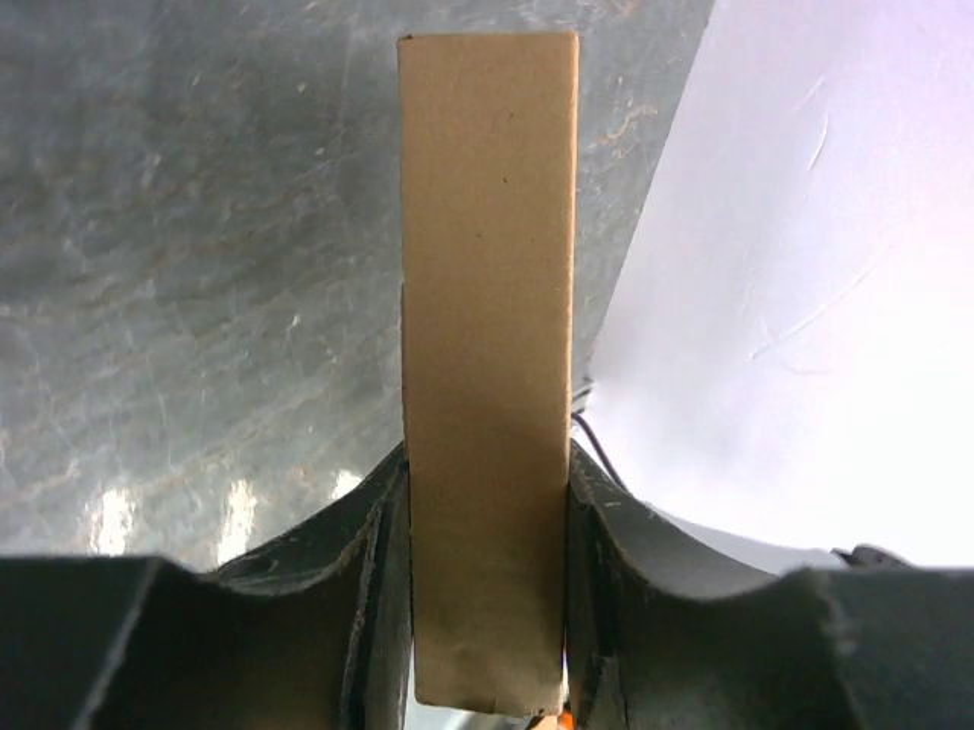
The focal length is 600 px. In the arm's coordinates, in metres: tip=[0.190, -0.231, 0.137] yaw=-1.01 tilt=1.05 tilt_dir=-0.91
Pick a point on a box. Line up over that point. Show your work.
Box: at (487, 303)
Spot straight below the gripper: (142, 287)
Gap right in the image ≈ -0.008 m (measured in the arm's xy plane; from this camera angle, the point appears right of the landing spot)
Gap up in the image ≈ 0.052 m (measured in the arm's xy plane; from this camera angle, the point appears below the landing spot)
Image right, in the arm's axes = (cos(yaw), sin(yaw)) = (cos(-1.01), sin(-1.01)) = (0.532, -0.847)
Image up, in the arm's axes = (-sin(yaw), cos(yaw)) = (0.847, 0.532)
Move = gap right × image right + gap up × image up = -0.008 × (0.532, -0.847) + 0.052 × (0.847, 0.532) = (0.040, 0.034) m
Goal = tip + move = (0.190, -0.231) + (0.040, 0.034) = (0.230, -0.197) m
Length of the move = √(0.040² + 0.034²) = 0.052 m
Lined up before the move (within 0.02 m)? 0.052 ≥ 0.02, so no
